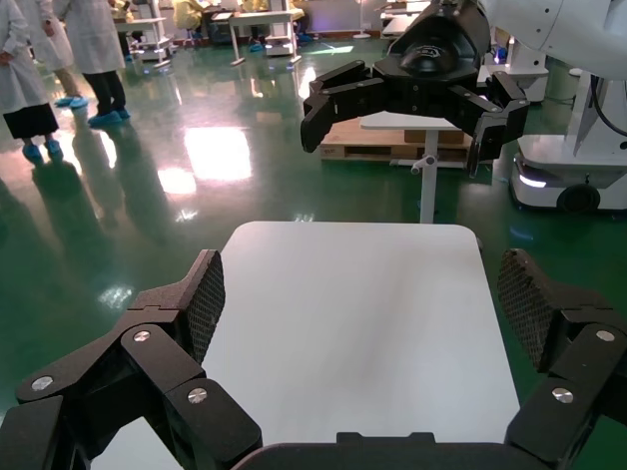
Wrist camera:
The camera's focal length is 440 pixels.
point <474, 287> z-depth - 817 mm.
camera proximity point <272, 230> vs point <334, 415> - Point <334, 415>.
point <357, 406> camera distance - 621 mm.
